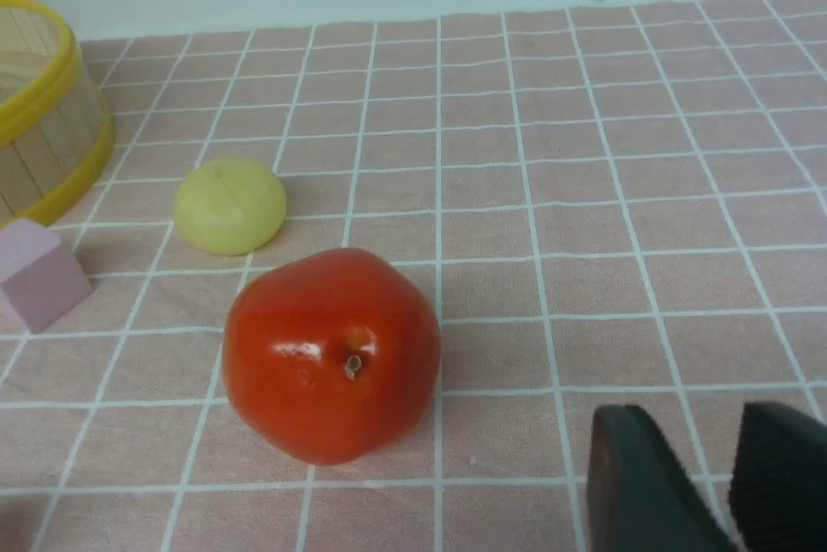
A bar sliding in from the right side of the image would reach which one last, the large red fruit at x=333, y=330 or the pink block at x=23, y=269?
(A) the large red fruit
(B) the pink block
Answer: B
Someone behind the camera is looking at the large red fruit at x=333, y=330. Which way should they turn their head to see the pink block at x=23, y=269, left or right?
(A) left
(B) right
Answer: A
